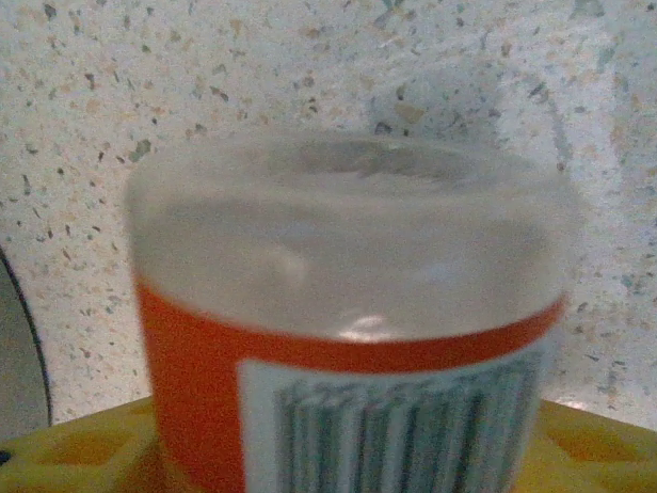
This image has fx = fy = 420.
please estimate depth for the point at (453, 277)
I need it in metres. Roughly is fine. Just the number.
0.08
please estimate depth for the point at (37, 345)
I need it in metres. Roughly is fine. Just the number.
0.13
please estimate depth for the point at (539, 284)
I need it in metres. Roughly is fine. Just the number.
0.09
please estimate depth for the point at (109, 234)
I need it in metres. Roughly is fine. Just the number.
0.11
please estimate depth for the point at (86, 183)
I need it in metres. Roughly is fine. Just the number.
0.11
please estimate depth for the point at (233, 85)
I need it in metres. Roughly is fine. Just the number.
0.09
